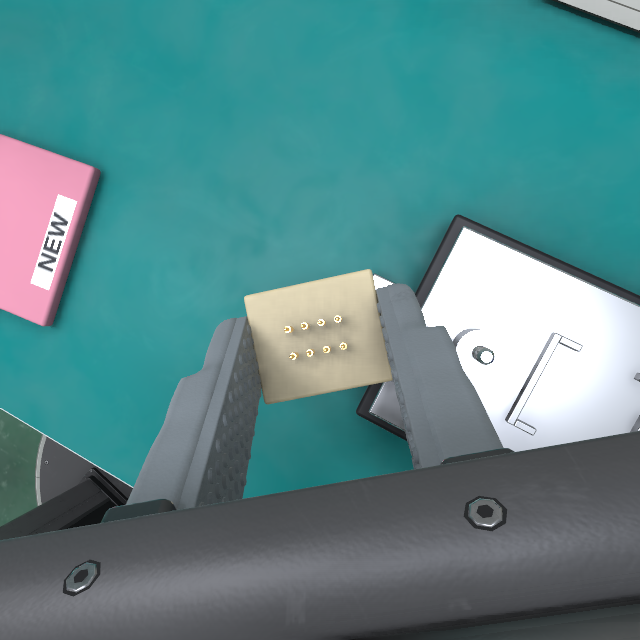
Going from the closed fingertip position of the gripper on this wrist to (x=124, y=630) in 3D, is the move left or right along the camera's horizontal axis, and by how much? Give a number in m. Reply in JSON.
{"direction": "left", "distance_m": 0.021}

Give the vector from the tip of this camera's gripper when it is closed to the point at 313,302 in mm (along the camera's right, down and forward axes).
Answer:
(-1, -8, -7)

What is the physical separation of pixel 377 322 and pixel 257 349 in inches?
1.46

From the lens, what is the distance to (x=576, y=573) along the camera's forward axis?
48 mm

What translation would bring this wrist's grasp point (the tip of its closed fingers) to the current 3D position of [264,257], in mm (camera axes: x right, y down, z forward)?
(-28, -35, 95)

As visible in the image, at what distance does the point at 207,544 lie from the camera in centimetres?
6.1

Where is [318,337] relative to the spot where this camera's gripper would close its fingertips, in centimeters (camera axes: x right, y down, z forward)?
(0.0, 0.2, -0.7)

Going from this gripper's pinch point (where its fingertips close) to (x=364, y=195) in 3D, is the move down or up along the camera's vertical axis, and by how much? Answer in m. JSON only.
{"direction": "up", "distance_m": 0.064}

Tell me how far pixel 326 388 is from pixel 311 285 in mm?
31

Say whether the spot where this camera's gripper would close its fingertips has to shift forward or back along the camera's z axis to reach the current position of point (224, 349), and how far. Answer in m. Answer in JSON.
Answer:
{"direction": "back", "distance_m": 0.020}

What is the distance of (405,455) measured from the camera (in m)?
0.24

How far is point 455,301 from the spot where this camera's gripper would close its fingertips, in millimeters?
79

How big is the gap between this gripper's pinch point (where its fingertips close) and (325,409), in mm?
101

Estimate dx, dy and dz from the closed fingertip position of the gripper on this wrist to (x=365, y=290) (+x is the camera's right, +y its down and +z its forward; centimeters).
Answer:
(1.4, -1.2, -0.8)

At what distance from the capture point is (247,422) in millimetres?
125

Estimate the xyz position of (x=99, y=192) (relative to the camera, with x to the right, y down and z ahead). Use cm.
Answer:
(-11.9, -6.9, 26.2)

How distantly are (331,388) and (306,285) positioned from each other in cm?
3.2

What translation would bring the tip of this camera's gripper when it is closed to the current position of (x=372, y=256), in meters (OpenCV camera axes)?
(0.026, -0.034, 0.086)

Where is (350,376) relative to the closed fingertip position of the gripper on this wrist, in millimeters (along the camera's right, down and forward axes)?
(10, 14, -8)

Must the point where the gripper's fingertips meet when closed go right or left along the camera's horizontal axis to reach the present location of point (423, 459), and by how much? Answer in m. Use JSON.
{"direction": "right", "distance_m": 0.018}
